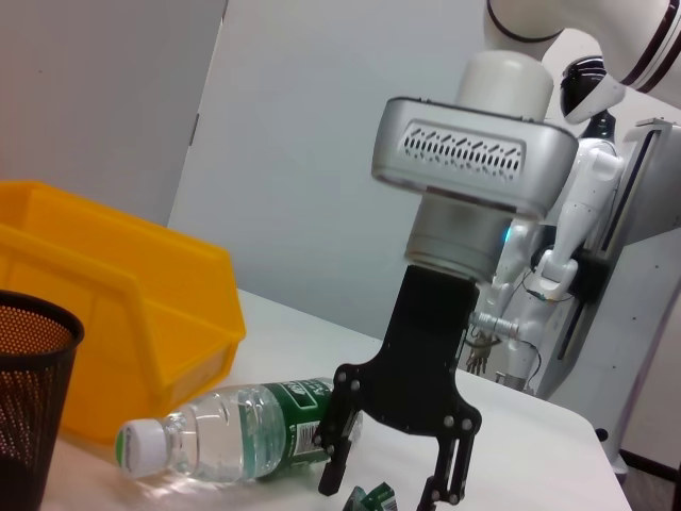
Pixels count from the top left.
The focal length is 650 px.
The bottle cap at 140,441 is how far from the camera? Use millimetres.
I'd say 369 mm.

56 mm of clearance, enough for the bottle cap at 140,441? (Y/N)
Y.

